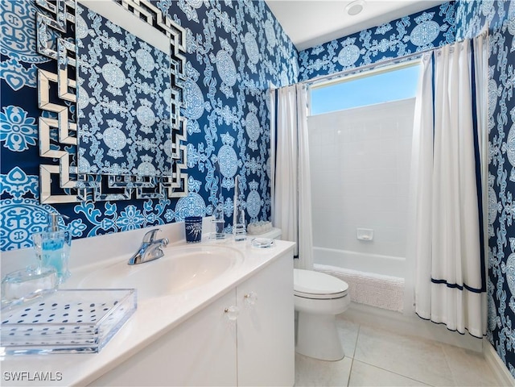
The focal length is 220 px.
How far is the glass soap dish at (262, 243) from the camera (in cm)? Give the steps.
Edge pixels: (250, 242), (273, 243)
Physical span: about 11.5 cm
Span in the image = sqrt((273 - 250)^2 + (243 - 242)^2) = 23 px
Depth = focal length * physical span / span in the image = 220 * 11.5 / 23 = 110.0 cm
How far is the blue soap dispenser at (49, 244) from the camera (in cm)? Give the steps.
Edge pixels: (60, 215), (57, 276)
Physical span: about 18.1 cm
Span in the image = sqrt((60 - 57)^2 + (276 - 215)^2) = 61 px
Depth = focal length * physical span / span in the image = 220 * 18.1 / 61 = 65.3 cm
